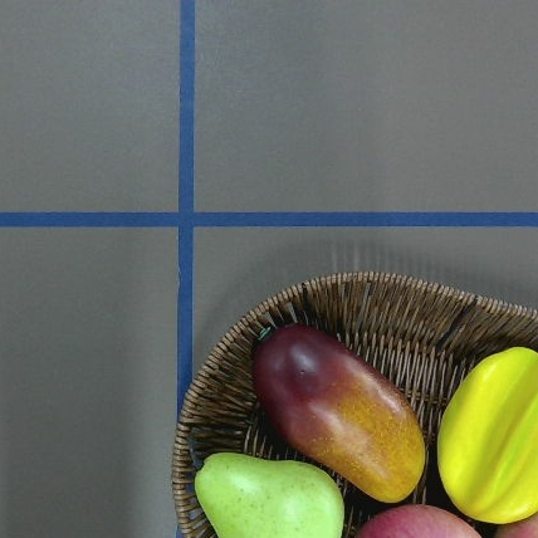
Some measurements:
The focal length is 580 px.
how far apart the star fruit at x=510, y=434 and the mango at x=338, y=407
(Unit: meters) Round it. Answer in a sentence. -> The straight-line distance between the star fruit at x=510, y=434 and the mango at x=338, y=407 is 0.09 m.
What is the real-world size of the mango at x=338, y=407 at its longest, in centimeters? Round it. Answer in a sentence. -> End to end, the mango at x=338, y=407 spans about 12 cm.
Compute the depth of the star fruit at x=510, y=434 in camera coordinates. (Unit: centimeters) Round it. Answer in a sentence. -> From the viewpoint of this photo, the star fruit at x=510, y=434 is 32 cm away.
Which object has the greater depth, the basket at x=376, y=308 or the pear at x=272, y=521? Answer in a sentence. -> Between the basket at x=376, y=308 and the pear at x=272, y=521, the greater distance from the camera belongs to the basket.
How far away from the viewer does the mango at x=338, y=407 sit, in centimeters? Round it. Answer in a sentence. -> The camera is separated from the mango at x=338, y=407 by 32 cm.
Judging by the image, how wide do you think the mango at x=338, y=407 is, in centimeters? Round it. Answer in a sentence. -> The breadth of the mango at x=338, y=407 is about 6 cm.
